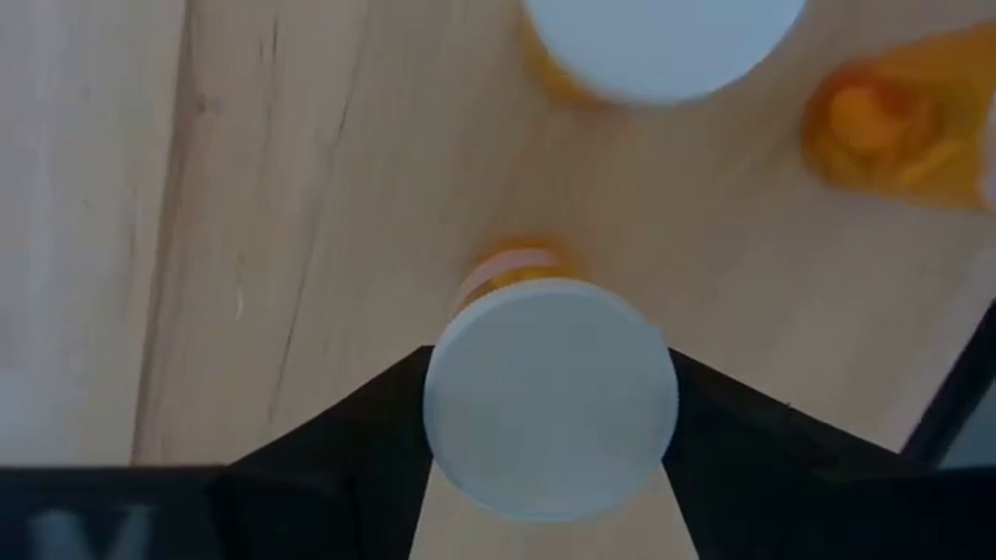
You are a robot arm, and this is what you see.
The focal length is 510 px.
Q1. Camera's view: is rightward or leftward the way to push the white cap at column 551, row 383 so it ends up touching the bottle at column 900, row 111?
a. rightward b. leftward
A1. a

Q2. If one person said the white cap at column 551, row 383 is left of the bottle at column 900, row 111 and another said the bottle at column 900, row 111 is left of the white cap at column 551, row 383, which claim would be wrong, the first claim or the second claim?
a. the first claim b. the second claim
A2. b

